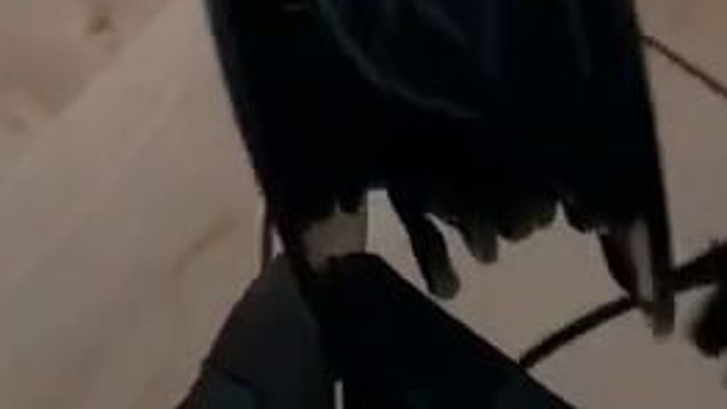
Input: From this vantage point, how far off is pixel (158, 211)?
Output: Roughly 18.7 cm from the viewpoint.
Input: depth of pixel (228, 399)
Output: That's 7.0 cm.
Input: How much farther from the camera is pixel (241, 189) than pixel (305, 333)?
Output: About 11.4 cm further away.
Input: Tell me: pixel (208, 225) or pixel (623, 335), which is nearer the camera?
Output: Looks like pixel (208, 225).
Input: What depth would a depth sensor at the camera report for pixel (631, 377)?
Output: That's 21.6 cm.
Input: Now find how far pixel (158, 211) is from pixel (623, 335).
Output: The distance is about 11.2 cm.
